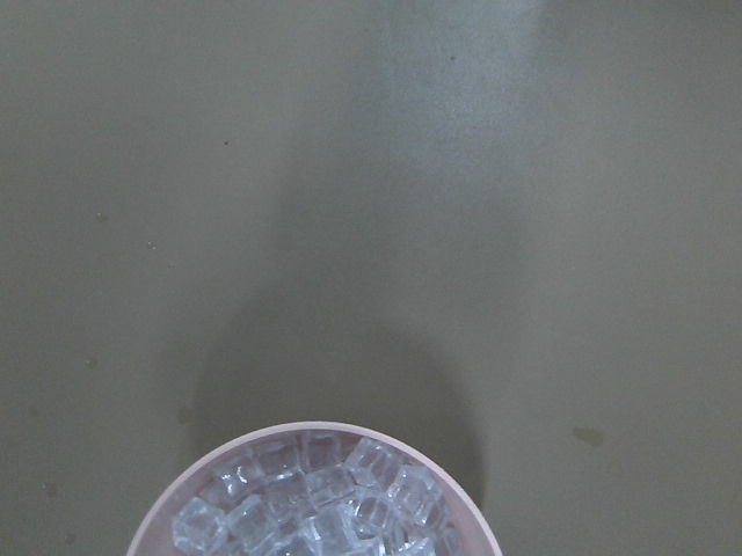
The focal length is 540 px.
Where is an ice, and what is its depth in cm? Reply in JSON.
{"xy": [199, 529], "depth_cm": 30.0}
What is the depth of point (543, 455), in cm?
36.6
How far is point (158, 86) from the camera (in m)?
0.386
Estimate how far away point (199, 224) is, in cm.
37.7
